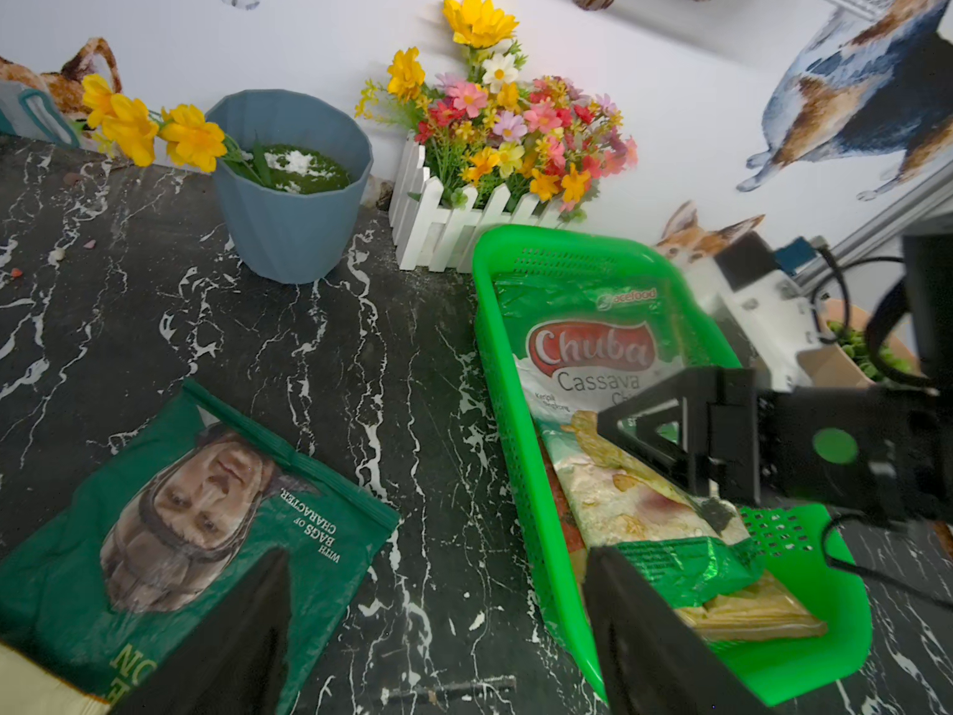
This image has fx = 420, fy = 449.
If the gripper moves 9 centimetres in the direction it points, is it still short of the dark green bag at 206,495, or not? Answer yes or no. Yes.
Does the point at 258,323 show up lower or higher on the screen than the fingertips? Higher.
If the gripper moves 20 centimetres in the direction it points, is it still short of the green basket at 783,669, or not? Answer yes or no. No.
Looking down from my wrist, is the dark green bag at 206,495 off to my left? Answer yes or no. Yes.
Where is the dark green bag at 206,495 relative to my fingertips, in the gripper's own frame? Left: 16.2 centimetres, down: 13.2 centimetres, forward: 14.4 centimetres.
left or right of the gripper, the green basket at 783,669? right
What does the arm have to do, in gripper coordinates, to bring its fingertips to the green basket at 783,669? Right: 21.4 centimetres, down: 20.9 centimetres, forward: 8.3 centimetres.
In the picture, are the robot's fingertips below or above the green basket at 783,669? Above.
